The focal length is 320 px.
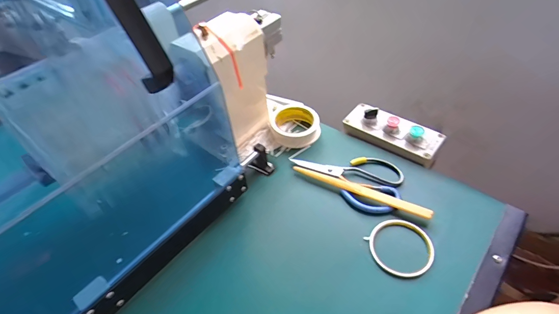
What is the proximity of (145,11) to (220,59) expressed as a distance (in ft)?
0.585

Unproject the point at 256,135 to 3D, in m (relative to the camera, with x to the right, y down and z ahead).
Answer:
(-0.046, -0.045, 0.640)

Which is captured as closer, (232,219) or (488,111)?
(232,219)

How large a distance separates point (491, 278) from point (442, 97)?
0.668 metres

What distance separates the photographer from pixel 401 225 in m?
0.483

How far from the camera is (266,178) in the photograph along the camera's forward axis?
22.77 inches

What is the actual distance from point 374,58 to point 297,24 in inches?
17.39

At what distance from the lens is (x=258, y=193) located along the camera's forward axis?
22.42 inches

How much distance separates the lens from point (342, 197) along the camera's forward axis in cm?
53.2

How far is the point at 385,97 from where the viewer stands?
129.1 cm

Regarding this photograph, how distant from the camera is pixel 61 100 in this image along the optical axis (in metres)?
0.554

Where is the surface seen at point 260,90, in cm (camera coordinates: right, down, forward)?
(-3.8, -13.2, 62.8)

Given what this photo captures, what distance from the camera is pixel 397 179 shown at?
54.3 cm

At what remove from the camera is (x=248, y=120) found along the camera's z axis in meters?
0.668

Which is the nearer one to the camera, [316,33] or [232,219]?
[232,219]

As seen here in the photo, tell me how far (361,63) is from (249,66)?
0.833 metres

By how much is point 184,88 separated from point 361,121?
1.133 feet

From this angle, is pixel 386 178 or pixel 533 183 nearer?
pixel 386 178

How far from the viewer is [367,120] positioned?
62.7 centimetres

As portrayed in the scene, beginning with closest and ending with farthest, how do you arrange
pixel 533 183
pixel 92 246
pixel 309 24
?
pixel 92 246
pixel 533 183
pixel 309 24

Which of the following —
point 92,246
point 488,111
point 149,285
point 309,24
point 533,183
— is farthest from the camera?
point 309,24

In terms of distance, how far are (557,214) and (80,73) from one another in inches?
56.35

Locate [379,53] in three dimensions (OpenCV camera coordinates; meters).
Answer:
(0.362, -0.375, 1.140)
